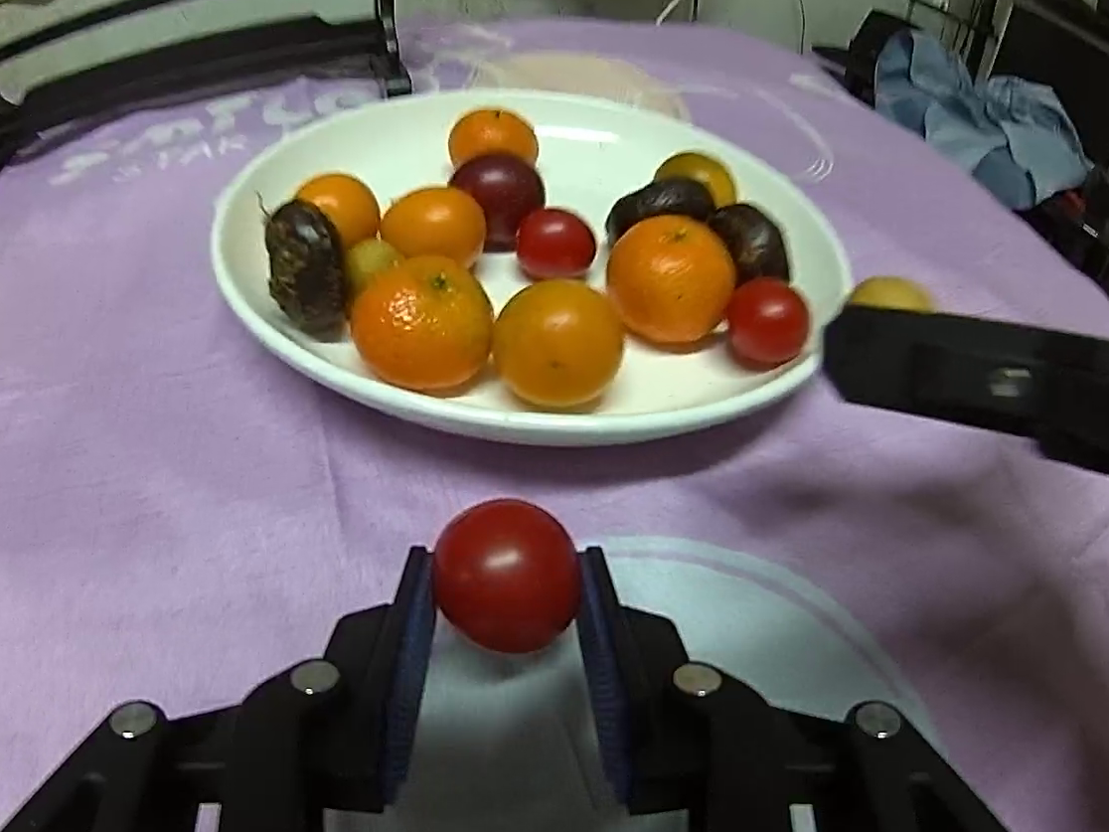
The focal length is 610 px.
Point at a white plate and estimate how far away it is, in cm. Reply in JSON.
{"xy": [304, 364], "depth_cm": 15.5}
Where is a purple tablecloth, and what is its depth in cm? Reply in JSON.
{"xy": [6, 471], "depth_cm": 16.3}
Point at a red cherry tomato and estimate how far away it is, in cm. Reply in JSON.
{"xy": [509, 572], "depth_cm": 10.5}
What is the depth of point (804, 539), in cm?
16.5
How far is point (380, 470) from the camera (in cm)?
17.6
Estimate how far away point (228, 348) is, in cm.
21.1
